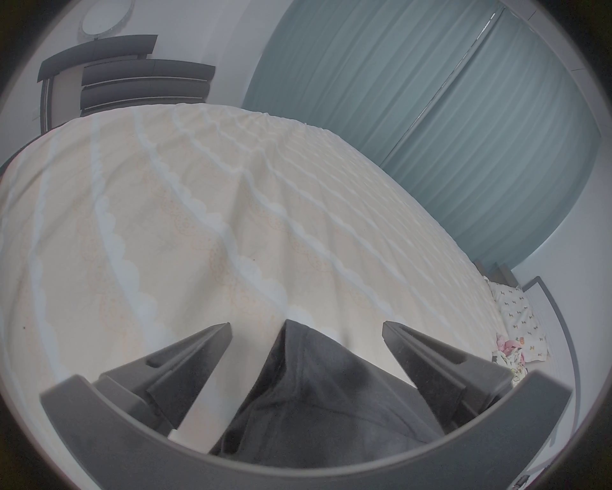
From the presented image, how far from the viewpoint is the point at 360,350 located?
12.6cm

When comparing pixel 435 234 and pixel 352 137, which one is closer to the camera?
pixel 435 234

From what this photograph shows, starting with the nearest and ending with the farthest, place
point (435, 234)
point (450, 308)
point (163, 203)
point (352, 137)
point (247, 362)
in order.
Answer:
point (247, 362) → point (163, 203) → point (450, 308) → point (435, 234) → point (352, 137)

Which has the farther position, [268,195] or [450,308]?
[450,308]

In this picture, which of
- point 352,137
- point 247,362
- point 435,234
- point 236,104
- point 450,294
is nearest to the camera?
point 247,362

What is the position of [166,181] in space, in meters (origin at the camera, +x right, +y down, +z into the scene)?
(-0.146, -0.067, 0.136)

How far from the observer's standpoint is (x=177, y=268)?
3.76 inches

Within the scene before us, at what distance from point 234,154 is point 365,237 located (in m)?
0.24

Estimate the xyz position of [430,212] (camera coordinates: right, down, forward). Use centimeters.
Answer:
(105.7, -27.5, 118.0)

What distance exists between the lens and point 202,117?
0.26 meters

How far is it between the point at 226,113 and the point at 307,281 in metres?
0.44

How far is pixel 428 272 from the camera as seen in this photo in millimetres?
299

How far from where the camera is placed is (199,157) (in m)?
0.19

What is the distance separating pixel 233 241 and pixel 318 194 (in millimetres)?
172

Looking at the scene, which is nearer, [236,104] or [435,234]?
[435,234]

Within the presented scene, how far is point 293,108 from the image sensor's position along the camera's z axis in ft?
4.33

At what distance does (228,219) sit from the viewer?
136 mm

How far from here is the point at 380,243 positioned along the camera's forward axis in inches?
10.30

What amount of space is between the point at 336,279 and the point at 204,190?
0.16 metres

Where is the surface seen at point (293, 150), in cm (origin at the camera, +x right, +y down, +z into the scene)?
(-2.9, -22.2, 35.5)

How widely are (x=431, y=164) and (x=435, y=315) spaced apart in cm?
133.5

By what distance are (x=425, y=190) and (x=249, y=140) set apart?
1392 millimetres

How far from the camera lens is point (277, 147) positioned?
318mm
